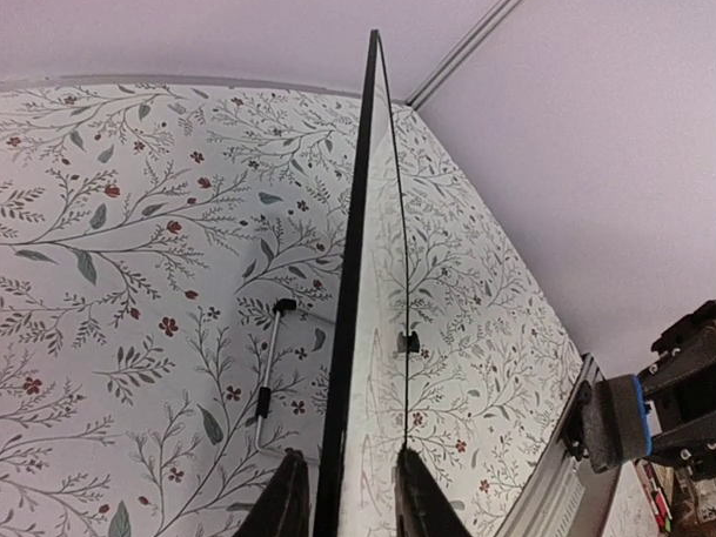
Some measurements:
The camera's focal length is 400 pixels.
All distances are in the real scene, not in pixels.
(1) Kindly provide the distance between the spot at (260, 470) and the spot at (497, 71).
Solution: Roughly 88.0cm
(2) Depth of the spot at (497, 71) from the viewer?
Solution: Roughly 79.1cm
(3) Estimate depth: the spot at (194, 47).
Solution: Roughly 46.5cm
